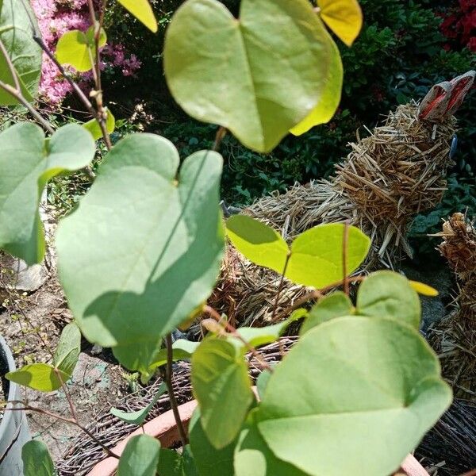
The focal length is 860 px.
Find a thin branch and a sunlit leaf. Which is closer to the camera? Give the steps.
Thin branch: at (61, 419), depth ~ 56.8 cm
Sunlit leaf: at (220, 389), depth ~ 38.9 cm
Comparison: 38.9 < 56.8
Answer: sunlit leaf
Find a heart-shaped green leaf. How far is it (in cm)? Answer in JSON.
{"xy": [142, 245], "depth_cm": 36.7}
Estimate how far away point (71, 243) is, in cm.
36.7
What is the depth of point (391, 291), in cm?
40.3
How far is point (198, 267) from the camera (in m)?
0.36
